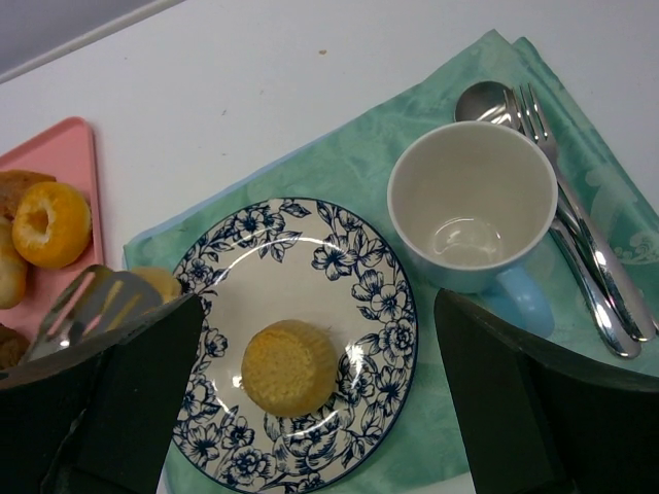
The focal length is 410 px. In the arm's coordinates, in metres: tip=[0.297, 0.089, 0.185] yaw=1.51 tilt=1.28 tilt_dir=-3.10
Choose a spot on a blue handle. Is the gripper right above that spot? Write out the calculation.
Blue handle: pixel (516, 298)
Spot straight below the gripper: (395, 354)
Gap right in the picture: about 0.074 m
Gap up in the picture: about 0.012 m
Picture right, in the arm's axes = (cos(yaw), sin(yaw)) = (cos(1.51), sin(1.51)) = (0.061, 0.998)
Picture up, in the arm's axes = (-sin(yaw), cos(yaw)) = (-0.998, 0.061)
Move = gap right * picture right + gap up * picture up = 0.074 * (0.061, 0.998) + 0.012 * (-0.998, 0.061) = (-0.007, 0.075) m
Goal = tip + move = (0.297, 0.089) + (-0.007, 0.075) = (0.290, 0.164) m
Length of the move = sqrt((-0.007)^2 + 0.075^2) = 0.075 m
Lined up (within 0.02 m)? 0.075 >= 0.02, so no
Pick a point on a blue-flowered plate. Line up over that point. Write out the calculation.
Blue-flowered plate: pixel (303, 259)
Spot straight below the gripper: (395, 354)
Gap right in the picture: about -0.068 m
Gap up in the picture: about 0.078 m
Picture right, in the arm's axes = (cos(yaw), sin(yaw)) = (cos(1.51), sin(1.51)) = (0.061, 0.998)
Picture up, in the arm's axes = (-sin(yaw), cos(yaw)) = (-0.998, 0.061)
Move = gap right * picture right + gap up * picture up = -0.068 * (0.061, 0.998) + 0.078 * (-0.998, 0.061) = (-0.082, -0.063) m
Goal = tip + move = (0.297, 0.089) + (-0.082, -0.063) = (0.215, 0.026) m
Length of the move = sqrt((-0.082)^2 + (-0.063)^2) = 0.103 m
Lined up before the move (within 0.02 m)? 0.103 >= 0.02, so no
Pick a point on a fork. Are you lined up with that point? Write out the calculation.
Fork: pixel (604, 267)
Spot straight below the gripper: (395, 354)
Gap right in the picture: about 0.137 m
Gap up in the picture: about 0.047 m
Picture right, in the arm's axes = (cos(yaw), sin(yaw)) = (cos(1.51), sin(1.51)) = (0.061, 0.998)
Picture up, in the arm's axes = (-sin(yaw), cos(yaw)) = (-0.998, 0.061)
Move = gap right * picture right + gap up * picture up = 0.137 * (0.061, 0.998) + 0.047 * (-0.998, 0.061) = (-0.039, 0.140) m
Goal = tip + move = (0.297, 0.089) + (-0.039, 0.140) = (0.258, 0.229) m
Length of the move = sqrt((-0.039)^2 + 0.140^2) = 0.145 m
Lined up (within 0.02 m)? 0.145 >= 0.02, so no
